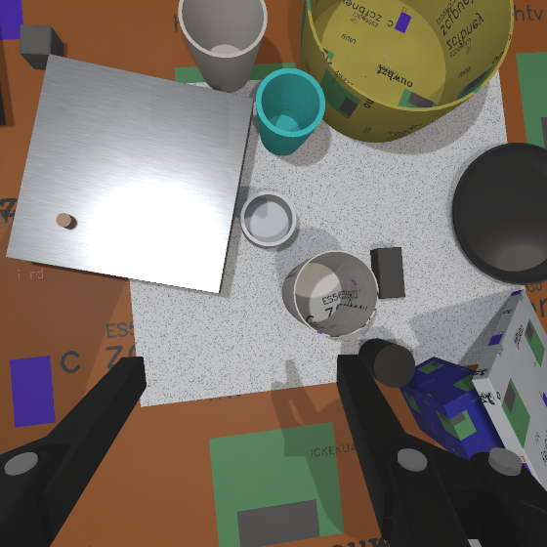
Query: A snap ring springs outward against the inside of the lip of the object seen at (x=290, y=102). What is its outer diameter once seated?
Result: ~0.052 metres.
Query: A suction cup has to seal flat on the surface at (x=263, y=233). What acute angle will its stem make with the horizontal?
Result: ~90 degrees.
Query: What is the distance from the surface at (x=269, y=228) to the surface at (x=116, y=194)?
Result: ~0.147 metres.
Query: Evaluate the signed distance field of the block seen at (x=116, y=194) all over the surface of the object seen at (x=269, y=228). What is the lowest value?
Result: ~0.007 metres.
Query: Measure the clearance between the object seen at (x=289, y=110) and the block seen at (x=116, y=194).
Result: ~0.006 metres.
